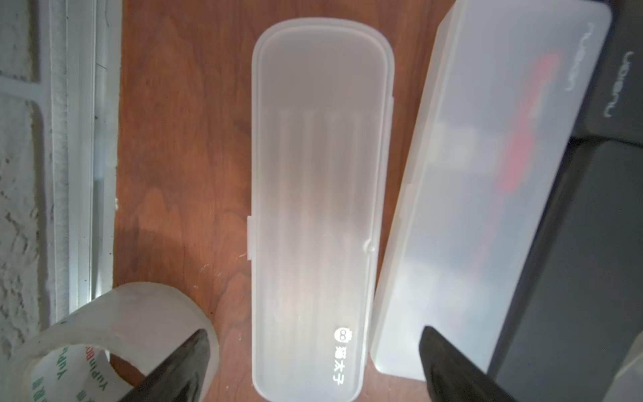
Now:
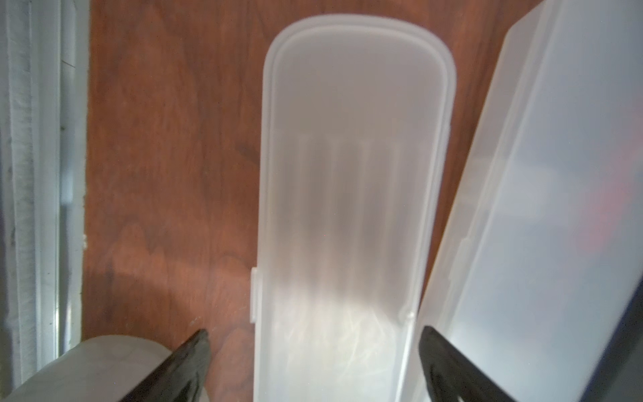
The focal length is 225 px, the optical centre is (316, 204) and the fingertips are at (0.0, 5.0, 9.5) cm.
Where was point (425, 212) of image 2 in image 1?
[379, 165]
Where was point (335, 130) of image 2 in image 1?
[309, 105]
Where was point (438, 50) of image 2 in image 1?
[380, 42]
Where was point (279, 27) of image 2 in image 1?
[263, 29]
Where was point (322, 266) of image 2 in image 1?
[303, 212]
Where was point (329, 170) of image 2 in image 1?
[305, 136]
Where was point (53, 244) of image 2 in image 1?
[87, 212]
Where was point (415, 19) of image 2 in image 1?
[366, 19]
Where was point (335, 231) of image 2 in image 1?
[312, 183]
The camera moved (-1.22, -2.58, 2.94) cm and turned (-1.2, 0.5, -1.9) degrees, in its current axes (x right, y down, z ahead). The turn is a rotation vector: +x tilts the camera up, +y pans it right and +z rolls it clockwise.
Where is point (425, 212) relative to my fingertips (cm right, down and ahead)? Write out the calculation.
In image 1: (379, 165)
Lens distortion: small, but non-square pixels can throw off triangulation
Estimated depth ≈ 10.8 cm
Right of the camera = (x − centre x) × depth / focal length = (425 − 316) × 10.8 / 225 = 5.2 cm
Down from the camera = (y − centre y) × depth / focal length = (212 − 204) × 10.8 / 225 = 0.4 cm
Offset = (right, down, depth) − fingertips = (5.2, 0.4, 10.8) − (0.0, 5.0, 9.5) = (5.2, -4.6, 1.3) cm
Would closing now pinch that exact spot? no
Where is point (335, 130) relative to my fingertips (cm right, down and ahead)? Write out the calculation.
In image 1: (309, 105)
Lens distortion: small, but non-square pixels can throw off triangulation
Estimated depth ≈ 10.2 cm
Right of the camera ≈ 0.8 cm
Down from the camera ≈ -3.2 cm
Offset = (right, down, depth) − fingertips = (0.8, -3.2, 10.2) − (0.0, 5.0, 9.5) = (0.8, -8.2, 0.7) cm
Would closing now pinch that exact spot? no
